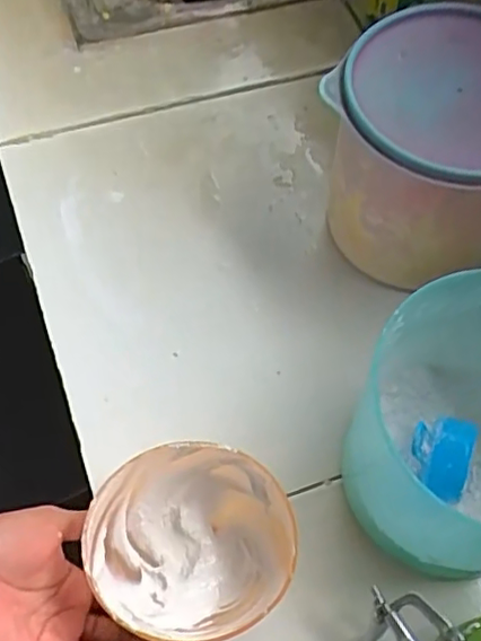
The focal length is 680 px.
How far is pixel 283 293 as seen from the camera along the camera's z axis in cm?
58.4

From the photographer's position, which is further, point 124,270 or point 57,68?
point 57,68

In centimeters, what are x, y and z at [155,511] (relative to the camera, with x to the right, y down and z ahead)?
(-5.7, 12.9, 45.2)

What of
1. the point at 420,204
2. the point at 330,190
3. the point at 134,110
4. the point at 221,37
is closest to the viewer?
the point at 420,204

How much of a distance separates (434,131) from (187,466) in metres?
0.29

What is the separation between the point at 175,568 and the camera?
44.2 cm

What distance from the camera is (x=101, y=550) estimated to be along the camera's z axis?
40.4cm

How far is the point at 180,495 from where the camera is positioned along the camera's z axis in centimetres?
45.5

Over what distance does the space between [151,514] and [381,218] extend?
276 mm

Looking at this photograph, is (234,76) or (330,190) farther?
(234,76)

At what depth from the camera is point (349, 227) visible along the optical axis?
1.908 ft

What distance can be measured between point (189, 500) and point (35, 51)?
20.47 inches

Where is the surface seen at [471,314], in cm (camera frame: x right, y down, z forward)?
(15.4, -0.4, 44.8)

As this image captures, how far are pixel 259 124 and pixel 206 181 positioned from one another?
8.7 centimetres

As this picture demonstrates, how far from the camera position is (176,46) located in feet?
2.40

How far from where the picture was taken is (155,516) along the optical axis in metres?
0.45

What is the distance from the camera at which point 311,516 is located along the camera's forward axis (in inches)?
19.11

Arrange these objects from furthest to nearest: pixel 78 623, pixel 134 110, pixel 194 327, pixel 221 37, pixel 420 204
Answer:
pixel 221 37
pixel 134 110
pixel 194 327
pixel 420 204
pixel 78 623

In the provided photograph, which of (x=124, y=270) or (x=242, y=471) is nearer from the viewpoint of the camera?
(x=242, y=471)

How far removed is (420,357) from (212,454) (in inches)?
6.64

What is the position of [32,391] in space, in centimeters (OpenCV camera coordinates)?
(-43.2, 14.7, 142.5)

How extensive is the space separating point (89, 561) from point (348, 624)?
181 millimetres

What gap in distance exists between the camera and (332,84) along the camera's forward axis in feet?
1.61
